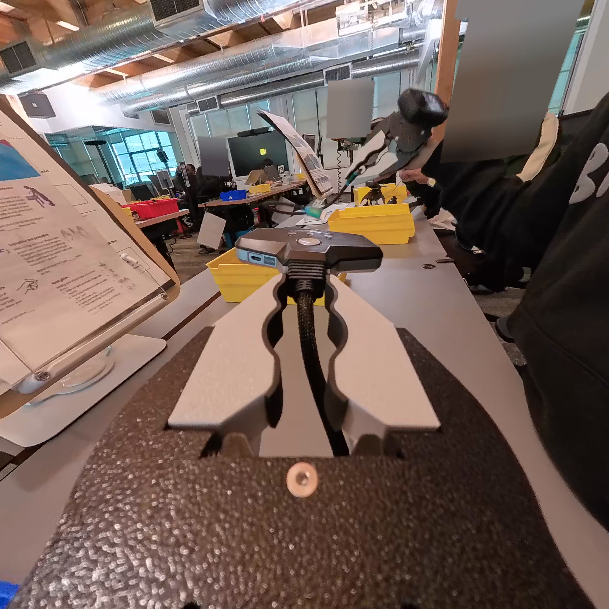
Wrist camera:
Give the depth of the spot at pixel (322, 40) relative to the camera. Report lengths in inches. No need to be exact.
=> 170in
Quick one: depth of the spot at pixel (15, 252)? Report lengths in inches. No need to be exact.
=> 12in
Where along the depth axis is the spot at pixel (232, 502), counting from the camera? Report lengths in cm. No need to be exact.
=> 5cm
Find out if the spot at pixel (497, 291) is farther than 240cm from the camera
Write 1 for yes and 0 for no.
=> 0
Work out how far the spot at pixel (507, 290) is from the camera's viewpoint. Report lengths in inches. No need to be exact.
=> 75in
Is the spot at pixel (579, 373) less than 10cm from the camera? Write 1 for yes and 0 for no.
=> 0
